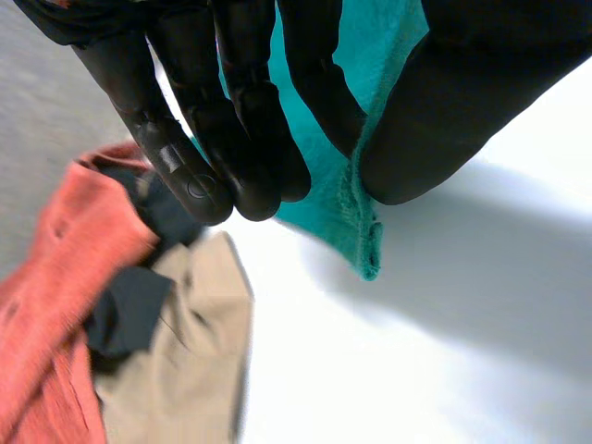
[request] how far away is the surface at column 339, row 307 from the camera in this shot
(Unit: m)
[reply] 0.217 m
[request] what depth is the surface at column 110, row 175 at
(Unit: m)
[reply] 0.450 m
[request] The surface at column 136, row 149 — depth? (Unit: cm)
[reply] 50.9 cm
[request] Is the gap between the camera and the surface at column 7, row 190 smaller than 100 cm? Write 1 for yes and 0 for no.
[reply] 1
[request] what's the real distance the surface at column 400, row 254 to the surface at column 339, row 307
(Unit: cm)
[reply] 4.7 cm
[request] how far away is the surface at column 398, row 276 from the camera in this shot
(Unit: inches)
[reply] 8.0 in
